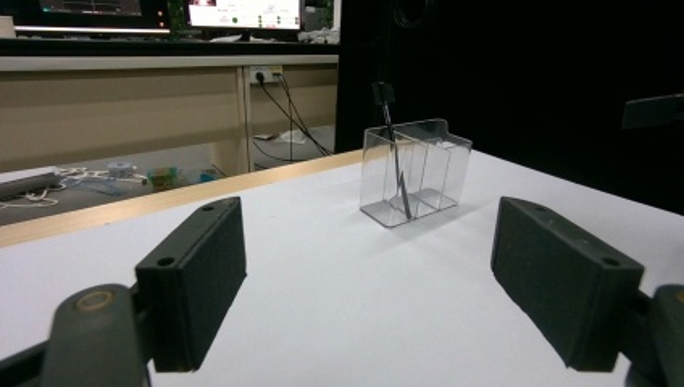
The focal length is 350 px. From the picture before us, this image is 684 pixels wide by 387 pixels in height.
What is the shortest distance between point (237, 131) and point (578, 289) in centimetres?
174.6

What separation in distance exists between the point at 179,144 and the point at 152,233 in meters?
1.334

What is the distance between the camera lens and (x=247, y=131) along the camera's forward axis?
1.702 meters

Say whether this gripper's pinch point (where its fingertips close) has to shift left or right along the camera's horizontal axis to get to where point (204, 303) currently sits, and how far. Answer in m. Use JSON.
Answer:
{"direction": "left", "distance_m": 0.037}

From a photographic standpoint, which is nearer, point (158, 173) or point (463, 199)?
point (463, 199)

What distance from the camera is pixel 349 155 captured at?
26.33 inches

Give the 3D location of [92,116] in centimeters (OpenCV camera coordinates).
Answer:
(-94.8, -29.4, 132.1)

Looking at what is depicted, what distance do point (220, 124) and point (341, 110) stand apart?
0.580 metres

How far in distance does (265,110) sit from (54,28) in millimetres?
902

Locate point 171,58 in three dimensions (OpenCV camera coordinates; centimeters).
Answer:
(-64.9, -51.7, 132.8)

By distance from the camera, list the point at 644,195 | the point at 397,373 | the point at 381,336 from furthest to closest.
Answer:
the point at 644,195, the point at 381,336, the point at 397,373

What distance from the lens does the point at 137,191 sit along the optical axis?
1818mm

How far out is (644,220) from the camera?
44.6 centimetres

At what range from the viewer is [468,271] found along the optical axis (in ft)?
1.109

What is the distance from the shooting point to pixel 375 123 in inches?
59.79

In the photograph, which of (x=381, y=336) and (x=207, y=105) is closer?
(x=381, y=336)

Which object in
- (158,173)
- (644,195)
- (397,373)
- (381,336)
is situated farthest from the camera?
(158,173)

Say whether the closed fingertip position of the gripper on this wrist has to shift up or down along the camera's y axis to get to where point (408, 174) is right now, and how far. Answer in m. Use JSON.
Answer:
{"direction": "up", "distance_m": 0.028}

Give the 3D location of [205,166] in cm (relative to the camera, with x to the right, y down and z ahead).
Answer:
(-82.3, -16.4, 211.1)

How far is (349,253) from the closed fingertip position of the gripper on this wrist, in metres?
0.247

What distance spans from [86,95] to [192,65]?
395mm

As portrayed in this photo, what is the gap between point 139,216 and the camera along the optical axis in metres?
0.397

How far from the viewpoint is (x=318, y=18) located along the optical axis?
9.436ft

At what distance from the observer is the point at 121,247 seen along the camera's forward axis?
1.127 ft

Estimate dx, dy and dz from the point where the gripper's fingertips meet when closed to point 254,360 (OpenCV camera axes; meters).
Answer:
(-0.069, 0.105, 0.123)

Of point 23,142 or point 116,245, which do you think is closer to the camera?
point 116,245

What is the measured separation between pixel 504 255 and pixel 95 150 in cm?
164.3
